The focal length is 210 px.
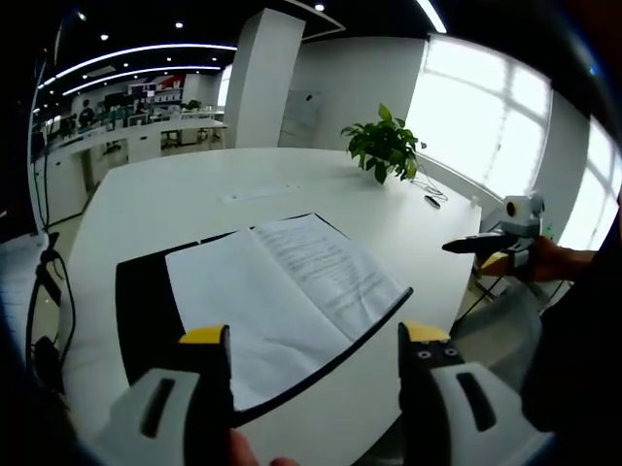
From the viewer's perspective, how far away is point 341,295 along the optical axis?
31.9 cm

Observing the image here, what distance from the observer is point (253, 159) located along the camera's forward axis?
2.857 feet

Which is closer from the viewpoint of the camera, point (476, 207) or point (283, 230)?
point (283, 230)

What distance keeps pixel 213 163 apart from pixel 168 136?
14.618ft

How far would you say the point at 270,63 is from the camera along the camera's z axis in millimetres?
2036

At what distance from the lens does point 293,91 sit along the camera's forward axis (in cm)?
300.0

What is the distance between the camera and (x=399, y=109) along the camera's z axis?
6.821 ft

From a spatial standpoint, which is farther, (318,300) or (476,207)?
(476,207)

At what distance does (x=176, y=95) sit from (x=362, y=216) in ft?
27.342

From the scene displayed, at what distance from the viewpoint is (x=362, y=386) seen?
0.201 m

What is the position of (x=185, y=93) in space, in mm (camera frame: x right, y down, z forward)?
(-4399, -4793, 4773)

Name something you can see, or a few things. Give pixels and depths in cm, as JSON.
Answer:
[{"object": "folder", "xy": [146, 301], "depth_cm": 22.0}]

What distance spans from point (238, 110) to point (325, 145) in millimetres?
1432

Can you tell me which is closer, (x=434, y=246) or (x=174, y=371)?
(x=174, y=371)

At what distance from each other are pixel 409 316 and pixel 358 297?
105mm

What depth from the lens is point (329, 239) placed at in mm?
449

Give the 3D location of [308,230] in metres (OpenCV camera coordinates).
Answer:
(-0.010, -0.005, 0.459)

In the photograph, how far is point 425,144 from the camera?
827 millimetres
